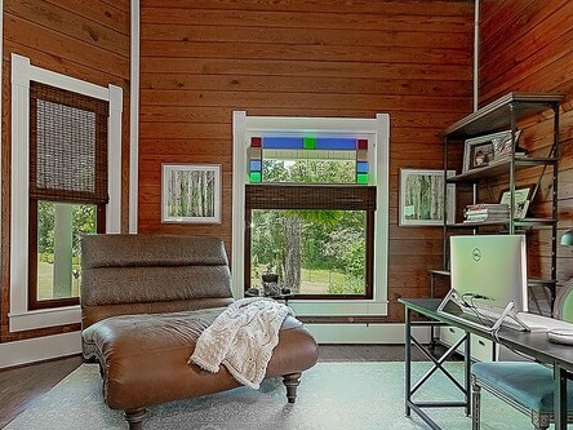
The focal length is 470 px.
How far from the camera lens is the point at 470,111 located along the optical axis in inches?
181

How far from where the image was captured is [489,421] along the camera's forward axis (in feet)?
8.51

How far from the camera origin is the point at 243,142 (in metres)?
4.49

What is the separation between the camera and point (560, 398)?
4.89 ft

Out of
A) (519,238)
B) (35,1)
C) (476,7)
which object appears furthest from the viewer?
(476,7)

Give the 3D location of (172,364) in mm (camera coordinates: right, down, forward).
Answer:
(-590, 774, 2377)

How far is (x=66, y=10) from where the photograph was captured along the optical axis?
4.01 metres

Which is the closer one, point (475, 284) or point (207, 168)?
point (475, 284)

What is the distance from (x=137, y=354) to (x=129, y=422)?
348 mm

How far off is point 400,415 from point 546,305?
1562 millimetres

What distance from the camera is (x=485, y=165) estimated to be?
3.89m

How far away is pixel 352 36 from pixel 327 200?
1602 millimetres

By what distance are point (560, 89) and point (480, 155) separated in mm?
853

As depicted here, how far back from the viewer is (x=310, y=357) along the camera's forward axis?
2.81 meters

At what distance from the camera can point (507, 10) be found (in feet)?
13.4

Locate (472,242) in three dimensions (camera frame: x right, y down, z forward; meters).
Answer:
(0.86, 0.13, 2.14)

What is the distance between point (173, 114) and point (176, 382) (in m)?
2.80

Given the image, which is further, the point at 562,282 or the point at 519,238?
the point at 562,282

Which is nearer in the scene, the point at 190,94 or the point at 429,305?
the point at 429,305

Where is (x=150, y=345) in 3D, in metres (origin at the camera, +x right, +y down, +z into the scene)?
(-0.71, 0.68, 2.40)

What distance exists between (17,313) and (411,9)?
4435 millimetres

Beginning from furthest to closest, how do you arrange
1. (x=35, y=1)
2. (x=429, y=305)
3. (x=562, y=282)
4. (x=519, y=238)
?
(x=35, y=1) > (x=562, y=282) > (x=429, y=305) > (x=519, y=238)

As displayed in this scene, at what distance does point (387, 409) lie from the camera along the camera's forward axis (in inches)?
109
